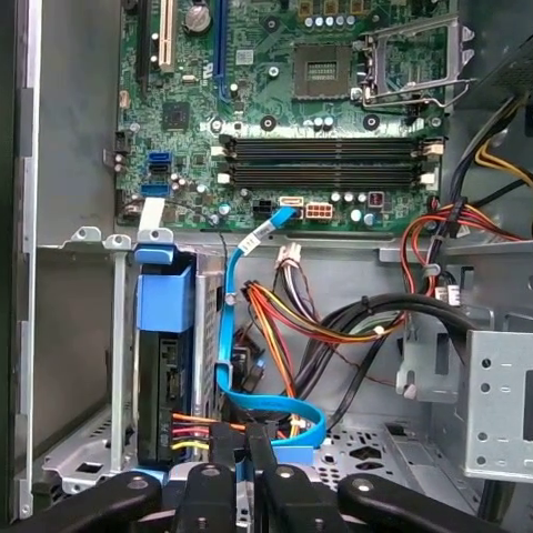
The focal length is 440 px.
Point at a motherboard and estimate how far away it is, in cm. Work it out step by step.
Location: (249, 116)
Edge pixels: (119, 117), (443, 117)
Apparent span = 443 - 119 = 324 px
True span ~ 24.5 cm
Distance = focal length * true span / apparent span = 440 * 24.5 / 324 = 33.3 cm
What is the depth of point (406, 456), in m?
0.291
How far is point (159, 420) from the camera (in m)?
0.212
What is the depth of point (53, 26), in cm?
26.5
